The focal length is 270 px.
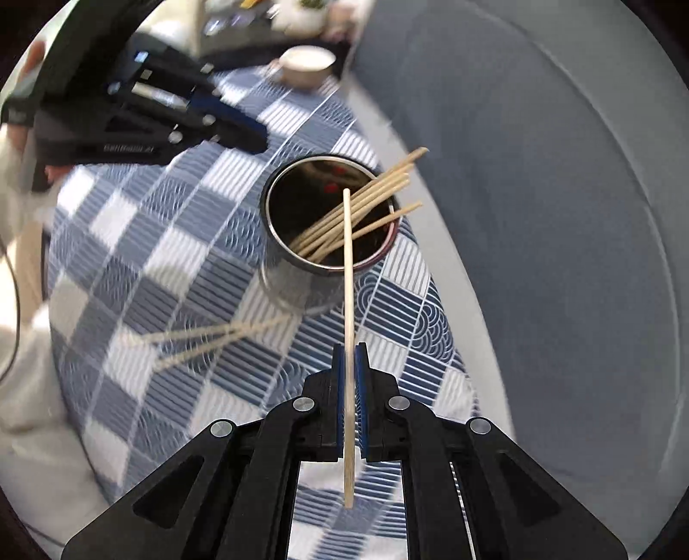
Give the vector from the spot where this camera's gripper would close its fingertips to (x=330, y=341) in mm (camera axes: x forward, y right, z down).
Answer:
(196, -18, 32)

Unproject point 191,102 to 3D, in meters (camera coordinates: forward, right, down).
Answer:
(0.108, -0.089, -0.108)

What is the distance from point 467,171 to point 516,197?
0.292 feet

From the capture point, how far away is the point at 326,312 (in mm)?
333

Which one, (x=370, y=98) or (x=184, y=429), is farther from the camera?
(x=370, y=98)

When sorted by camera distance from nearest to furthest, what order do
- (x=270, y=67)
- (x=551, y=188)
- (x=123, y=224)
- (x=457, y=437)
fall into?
(x=457, y=437) < (x=551, y=188) < (x=123, y=224) < (x=270, y=67)

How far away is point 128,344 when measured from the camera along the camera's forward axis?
252 mm

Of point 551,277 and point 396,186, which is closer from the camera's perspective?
point 396,186

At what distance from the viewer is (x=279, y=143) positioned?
1.236 ft

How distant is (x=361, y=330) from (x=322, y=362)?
2.60 inches

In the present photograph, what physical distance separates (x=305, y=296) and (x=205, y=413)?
19.3 cm

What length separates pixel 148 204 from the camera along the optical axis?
29.8 cm

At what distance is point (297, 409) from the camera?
0.07m

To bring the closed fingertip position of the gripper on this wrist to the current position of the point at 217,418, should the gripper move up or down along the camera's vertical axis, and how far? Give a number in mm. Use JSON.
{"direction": "down", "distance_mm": 123}

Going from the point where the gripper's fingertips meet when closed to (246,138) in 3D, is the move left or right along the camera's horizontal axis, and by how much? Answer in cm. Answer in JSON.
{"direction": "left", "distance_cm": 6.2}

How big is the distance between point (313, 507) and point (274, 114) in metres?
0.62

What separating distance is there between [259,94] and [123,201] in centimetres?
31.6

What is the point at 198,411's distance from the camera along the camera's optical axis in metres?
0.26

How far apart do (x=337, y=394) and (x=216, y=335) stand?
0.25 meters

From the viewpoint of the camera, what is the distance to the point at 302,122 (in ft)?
1.31

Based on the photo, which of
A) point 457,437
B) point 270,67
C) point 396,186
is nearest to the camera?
point 457,437

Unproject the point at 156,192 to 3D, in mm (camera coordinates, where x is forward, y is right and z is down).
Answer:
(305, -279, -140)

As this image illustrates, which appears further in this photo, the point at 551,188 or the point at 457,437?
the point at 551,188

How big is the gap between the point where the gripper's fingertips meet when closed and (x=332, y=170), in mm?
157

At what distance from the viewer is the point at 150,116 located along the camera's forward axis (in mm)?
85

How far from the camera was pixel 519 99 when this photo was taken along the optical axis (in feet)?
0.65

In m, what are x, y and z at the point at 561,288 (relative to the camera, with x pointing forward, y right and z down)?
(0.236, 0.257, 0.002)
